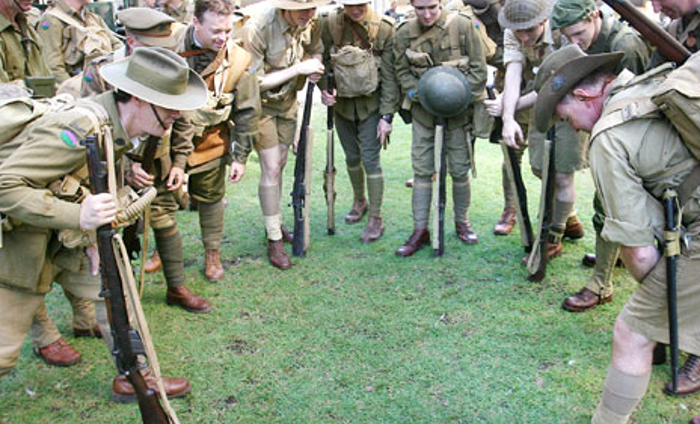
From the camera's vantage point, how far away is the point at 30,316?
332cm

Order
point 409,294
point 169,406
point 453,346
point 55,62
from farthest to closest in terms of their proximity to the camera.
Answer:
point 55,62 → point 409,294 → point 453,346 → point 169,406

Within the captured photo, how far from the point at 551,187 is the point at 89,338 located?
3458 mm

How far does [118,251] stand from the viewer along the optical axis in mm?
3201

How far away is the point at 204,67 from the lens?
15.7 feet

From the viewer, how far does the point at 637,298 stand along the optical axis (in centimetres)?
287

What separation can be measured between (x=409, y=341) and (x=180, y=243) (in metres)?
1.82

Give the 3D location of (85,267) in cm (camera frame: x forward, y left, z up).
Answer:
(348, 138, -29)

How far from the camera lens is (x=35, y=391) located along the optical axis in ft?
12.8

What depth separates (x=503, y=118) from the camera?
5.17 metres

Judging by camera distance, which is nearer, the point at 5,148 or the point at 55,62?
the point at 5,148

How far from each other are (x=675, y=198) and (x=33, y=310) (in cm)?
305

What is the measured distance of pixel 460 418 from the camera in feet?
11.5

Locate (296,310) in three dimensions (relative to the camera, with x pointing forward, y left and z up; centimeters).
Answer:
(482, 39, -71)

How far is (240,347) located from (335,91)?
2569 mm

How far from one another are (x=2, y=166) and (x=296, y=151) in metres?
3.74

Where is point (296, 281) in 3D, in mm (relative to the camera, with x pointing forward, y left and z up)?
(5326, 430, -559)

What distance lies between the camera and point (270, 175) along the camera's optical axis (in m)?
5.73

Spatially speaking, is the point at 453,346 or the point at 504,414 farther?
the point at 453,346

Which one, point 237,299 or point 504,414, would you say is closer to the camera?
point 504,414

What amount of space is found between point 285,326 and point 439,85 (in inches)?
86.9

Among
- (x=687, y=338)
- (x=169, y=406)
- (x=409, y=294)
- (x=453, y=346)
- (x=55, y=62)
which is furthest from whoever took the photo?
(x=55, y=62)

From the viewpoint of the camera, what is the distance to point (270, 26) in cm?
554
